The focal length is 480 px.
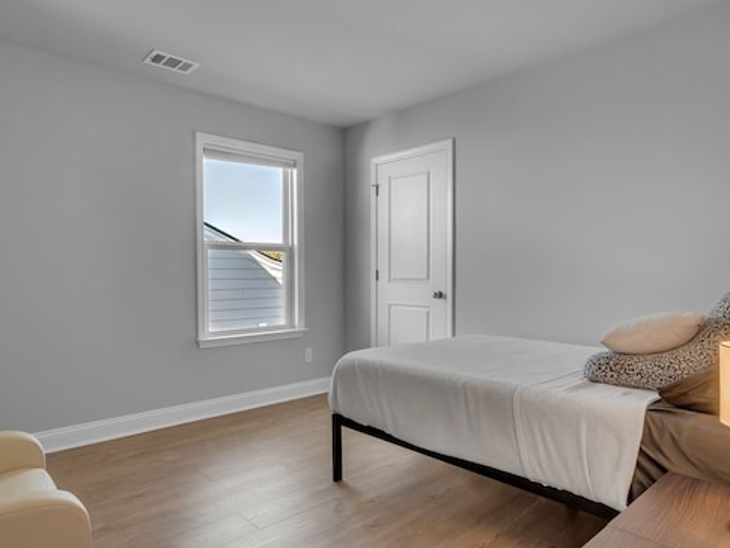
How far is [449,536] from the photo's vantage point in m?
2.10

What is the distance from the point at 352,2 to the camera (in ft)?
8.44

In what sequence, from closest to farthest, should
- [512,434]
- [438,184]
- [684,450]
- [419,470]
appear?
[684,450]
[512,434]
[419,470]
[438,184]

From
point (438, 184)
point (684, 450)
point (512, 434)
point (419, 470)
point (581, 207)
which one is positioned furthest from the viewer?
point (438, 184)

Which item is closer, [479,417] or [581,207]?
[479,417]

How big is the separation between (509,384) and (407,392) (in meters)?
0.52

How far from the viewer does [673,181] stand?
3.00m

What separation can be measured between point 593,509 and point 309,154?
12.0 feet

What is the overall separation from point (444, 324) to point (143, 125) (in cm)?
283

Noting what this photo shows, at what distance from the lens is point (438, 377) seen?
2252 millimetres

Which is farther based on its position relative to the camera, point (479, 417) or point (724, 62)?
point (724, 62)

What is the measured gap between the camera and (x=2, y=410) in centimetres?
275

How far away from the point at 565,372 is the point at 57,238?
311cm

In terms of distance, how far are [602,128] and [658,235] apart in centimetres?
77

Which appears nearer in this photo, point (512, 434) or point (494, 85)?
point (512, 434)

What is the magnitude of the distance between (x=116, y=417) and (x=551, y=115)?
3.73m

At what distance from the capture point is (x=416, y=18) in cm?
278

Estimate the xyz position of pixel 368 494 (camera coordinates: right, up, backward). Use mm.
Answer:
(9, -1152, -2477)

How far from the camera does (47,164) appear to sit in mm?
2949

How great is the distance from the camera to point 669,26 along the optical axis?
299cm

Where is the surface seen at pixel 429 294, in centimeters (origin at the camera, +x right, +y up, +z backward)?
(54, -18, -417)

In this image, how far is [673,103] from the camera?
9.83 ft

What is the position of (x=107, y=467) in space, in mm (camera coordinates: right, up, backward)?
(-1557, -1170, -2718)
